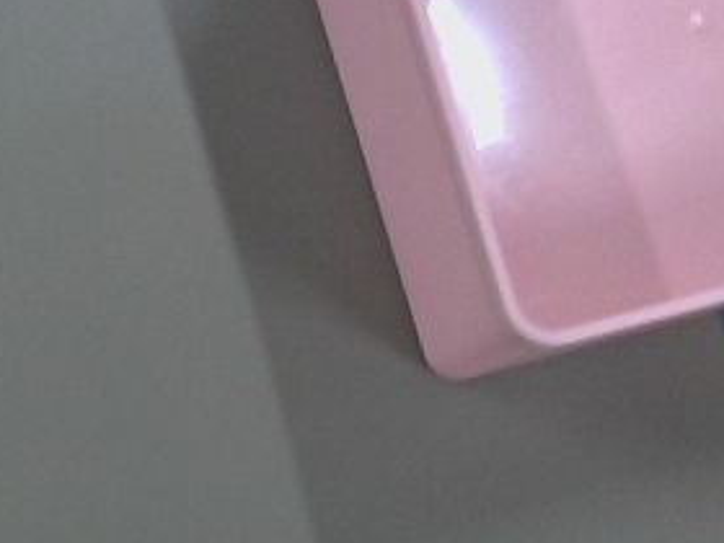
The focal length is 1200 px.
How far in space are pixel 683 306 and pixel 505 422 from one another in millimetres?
90

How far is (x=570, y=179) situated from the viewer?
0.483 metres

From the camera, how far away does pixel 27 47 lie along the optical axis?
44.7 centimetres

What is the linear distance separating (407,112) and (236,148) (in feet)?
0.243

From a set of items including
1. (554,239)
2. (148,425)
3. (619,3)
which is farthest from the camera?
(619,3)

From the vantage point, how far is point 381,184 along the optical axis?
0.450 m

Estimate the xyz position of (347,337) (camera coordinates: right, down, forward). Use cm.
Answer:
(-0.5, 2.4, 44.4)

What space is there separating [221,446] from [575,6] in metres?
0.228

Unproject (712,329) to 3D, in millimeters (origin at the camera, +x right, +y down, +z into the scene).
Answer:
(133, 23, 478)

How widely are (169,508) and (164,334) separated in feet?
0.205

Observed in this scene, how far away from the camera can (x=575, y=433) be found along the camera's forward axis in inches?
17.86

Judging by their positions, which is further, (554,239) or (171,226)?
(554,239)

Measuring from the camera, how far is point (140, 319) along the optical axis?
0.428m

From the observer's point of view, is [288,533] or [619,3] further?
[619,3]

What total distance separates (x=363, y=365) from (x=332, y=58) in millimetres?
121

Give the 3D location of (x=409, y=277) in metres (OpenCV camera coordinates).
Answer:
(0.017, 0.003, 0.442)

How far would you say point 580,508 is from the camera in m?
0.446

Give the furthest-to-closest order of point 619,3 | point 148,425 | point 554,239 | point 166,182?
point 619,3
point 554,239
point 166,182
point 148,425

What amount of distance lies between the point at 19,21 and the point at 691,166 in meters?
0.265

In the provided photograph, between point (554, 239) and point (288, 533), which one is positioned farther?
point (554, 239)

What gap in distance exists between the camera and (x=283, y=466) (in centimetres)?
42.4

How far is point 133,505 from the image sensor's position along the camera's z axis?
0.408 meters

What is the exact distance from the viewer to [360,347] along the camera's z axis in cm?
44.4
